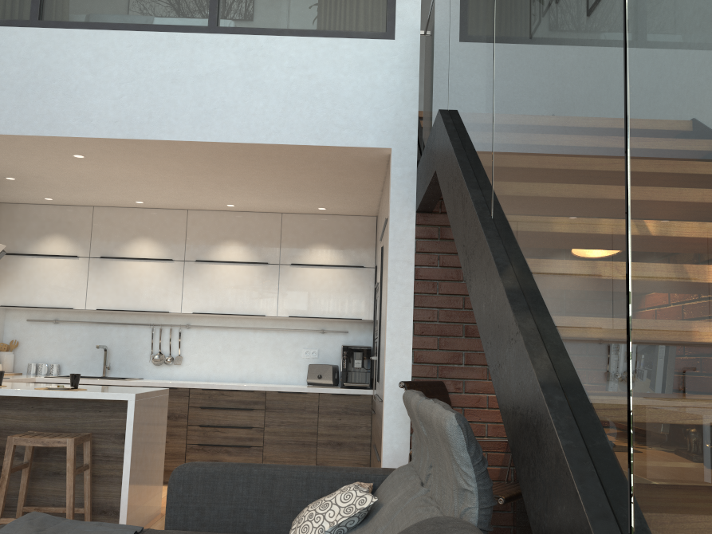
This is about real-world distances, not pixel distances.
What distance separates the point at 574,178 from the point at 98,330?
597cm

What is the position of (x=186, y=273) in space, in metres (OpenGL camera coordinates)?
(-1.53, -0.06, -6.34)

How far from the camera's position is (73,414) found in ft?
14.3

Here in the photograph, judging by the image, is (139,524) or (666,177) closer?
(666,177)

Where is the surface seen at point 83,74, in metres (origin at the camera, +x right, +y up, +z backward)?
(-1.70, 1.20, -4.41)

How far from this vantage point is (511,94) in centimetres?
197

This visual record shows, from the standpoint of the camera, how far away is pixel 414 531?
1.49 meters

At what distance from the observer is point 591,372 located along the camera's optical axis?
1244 mm

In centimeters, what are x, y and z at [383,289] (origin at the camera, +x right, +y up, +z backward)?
(19, -15, -470)

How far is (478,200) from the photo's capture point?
230 centimetres

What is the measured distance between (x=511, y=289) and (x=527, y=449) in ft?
1.42

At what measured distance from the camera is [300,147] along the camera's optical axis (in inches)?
174

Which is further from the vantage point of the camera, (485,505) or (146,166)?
(146,166)

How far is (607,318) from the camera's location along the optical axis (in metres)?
1.17

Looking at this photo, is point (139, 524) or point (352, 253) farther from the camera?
point (352, 253)

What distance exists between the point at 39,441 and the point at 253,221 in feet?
9.72

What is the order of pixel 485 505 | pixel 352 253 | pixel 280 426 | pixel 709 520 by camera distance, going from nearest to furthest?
pixel 709 520 → pixel 485 505 → pixel 280 426 → pixel 352 253

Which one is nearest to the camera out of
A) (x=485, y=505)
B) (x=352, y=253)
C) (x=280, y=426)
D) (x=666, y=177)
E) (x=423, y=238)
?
(x=666, y=177)

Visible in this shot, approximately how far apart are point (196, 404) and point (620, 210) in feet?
17.3

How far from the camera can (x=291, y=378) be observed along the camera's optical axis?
6.55 meters

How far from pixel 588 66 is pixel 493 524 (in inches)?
132

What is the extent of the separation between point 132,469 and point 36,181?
8.59 ft

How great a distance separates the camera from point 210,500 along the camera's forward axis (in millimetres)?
2821
